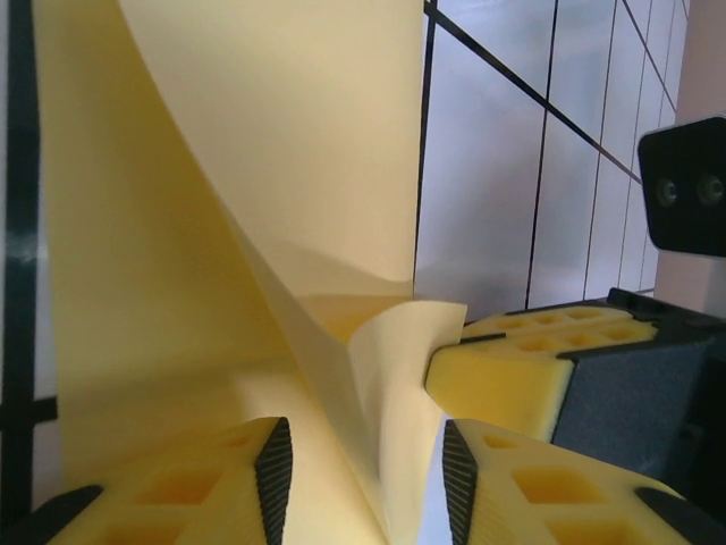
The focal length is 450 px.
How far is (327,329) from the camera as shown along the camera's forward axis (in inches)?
4.48

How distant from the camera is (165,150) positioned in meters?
0.079

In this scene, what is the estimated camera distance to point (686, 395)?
0.116m

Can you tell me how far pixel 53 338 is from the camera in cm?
6.9

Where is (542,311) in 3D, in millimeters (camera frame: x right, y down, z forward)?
(64, 13, 158)

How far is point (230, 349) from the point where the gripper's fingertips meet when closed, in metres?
0.034

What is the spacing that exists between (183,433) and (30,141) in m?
0.057

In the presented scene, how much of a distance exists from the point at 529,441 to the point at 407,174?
8.2cm

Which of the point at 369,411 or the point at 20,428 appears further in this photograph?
the point at 369,411

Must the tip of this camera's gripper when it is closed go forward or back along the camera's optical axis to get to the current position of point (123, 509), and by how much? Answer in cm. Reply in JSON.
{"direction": "back", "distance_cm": 3.4}

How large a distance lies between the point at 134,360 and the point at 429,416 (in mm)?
102

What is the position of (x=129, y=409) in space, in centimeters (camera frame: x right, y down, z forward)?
(-4.1, 2.4, 7.9)

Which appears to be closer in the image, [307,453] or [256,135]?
[256,135]

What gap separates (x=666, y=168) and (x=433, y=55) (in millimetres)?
86

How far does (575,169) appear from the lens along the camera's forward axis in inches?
9.94

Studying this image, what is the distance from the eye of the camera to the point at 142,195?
7.7 cm

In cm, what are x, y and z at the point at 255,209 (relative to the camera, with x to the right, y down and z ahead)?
(-2.2, -1.4, 9.5)

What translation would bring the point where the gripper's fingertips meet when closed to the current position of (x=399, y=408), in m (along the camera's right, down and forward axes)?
(0.010, 0.006, 0.043)

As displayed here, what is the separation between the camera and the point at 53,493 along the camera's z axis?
7.1 cm

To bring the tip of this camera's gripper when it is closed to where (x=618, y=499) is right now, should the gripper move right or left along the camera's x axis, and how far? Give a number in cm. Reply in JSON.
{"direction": "right", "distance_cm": 3.4}

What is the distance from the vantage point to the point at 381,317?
128 mm

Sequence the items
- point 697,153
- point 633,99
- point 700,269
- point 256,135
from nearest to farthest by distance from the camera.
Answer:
point 256,135 < point 697,153 < point 633,99 < point 700,269

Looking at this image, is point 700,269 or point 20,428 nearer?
point 20,428

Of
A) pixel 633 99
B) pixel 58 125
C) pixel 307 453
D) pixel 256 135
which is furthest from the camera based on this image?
pixel 633 99

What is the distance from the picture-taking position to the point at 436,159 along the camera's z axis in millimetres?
144

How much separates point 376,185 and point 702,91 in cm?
60.3

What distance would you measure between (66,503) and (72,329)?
1.00 inches
